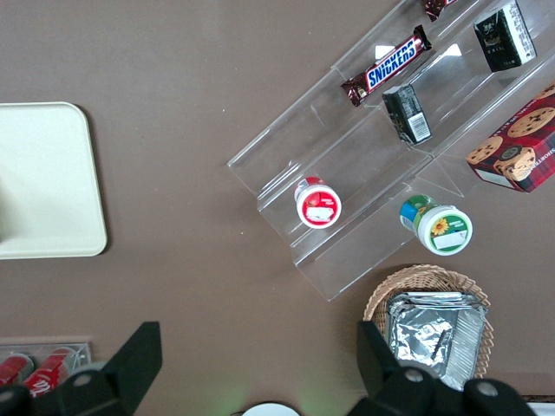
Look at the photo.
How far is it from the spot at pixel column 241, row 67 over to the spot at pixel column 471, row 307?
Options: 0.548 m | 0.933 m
0.548 m
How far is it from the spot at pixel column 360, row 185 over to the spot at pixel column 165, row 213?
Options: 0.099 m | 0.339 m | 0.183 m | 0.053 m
0.339 m
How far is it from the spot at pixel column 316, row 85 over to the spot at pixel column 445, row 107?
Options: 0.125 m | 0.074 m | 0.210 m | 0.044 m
0.210 m
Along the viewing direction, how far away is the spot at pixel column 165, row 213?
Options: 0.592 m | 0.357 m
0.592 m
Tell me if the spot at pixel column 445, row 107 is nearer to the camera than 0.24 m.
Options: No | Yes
No
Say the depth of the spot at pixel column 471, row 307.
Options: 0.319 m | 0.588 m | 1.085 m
0.588 m
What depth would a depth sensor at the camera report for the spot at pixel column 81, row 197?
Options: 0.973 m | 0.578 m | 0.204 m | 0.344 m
0.578 m
